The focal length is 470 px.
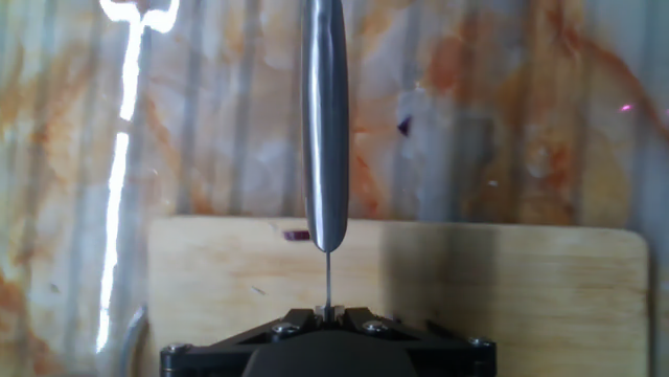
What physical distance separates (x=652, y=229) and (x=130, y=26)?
1.320ft

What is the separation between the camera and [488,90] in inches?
13.11

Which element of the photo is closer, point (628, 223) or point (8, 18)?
point (628, 223)

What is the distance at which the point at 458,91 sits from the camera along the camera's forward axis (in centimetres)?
33.5

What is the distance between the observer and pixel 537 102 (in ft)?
1.081

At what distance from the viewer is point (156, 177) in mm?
357

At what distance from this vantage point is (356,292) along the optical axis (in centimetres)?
32.1

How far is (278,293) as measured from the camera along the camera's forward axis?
32.6 centimetres

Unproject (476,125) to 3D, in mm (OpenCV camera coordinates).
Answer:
(98, -42, 334)

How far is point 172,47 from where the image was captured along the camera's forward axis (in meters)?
0.357

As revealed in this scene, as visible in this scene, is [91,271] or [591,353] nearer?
[591,353]

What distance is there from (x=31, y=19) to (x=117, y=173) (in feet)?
0.459

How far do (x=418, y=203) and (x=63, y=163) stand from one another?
27.2 centimetres

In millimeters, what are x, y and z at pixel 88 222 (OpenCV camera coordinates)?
(-190, 29, 362)

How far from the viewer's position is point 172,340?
33.4 cm

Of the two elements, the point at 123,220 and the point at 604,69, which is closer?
the point at 604,69

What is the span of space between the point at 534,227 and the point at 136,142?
0.958 ft

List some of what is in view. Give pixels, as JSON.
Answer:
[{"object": "knife", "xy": [325, 125]}]
